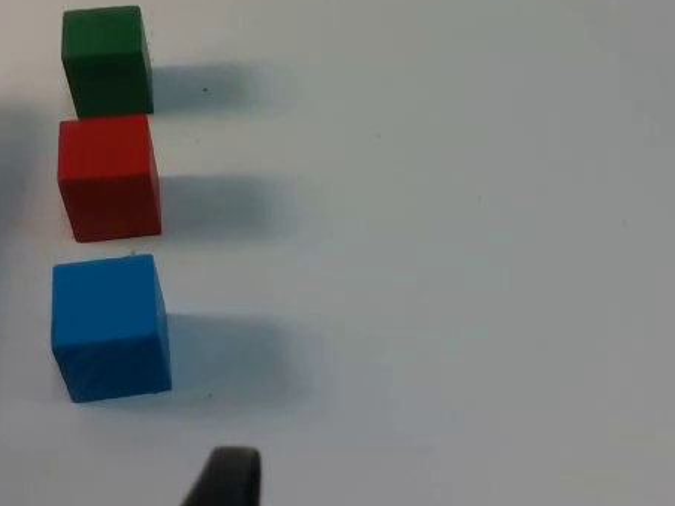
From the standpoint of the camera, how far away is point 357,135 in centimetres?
57.8

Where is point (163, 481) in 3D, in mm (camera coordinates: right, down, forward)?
(-80, 105, 415)

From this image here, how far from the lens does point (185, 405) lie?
0.442m

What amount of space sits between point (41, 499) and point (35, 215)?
182 millimetres

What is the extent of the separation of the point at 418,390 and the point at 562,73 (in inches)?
10.84

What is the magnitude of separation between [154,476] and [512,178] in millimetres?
276

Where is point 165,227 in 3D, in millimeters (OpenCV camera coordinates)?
(-99, -15, 521)

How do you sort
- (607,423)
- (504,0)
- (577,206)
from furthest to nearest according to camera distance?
(504,0) > (577,206) > (607,423)

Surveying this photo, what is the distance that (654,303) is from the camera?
0.490 metres

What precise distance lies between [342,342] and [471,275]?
8.4 cm

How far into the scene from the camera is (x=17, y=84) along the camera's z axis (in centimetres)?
60.1

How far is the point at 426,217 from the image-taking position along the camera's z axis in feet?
1.737

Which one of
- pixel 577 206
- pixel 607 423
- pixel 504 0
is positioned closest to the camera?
pixel 607 423

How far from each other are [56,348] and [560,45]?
1.351 ft

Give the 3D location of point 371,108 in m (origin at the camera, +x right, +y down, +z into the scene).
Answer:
(0.022, -0.094, 0.596)

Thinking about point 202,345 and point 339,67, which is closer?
point 202,345

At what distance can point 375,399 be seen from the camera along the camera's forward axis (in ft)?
1.463

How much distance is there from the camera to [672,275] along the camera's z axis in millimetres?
503

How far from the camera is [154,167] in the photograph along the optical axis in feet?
1.678

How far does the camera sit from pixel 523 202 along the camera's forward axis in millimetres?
539

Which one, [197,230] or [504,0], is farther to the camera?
[504,0]
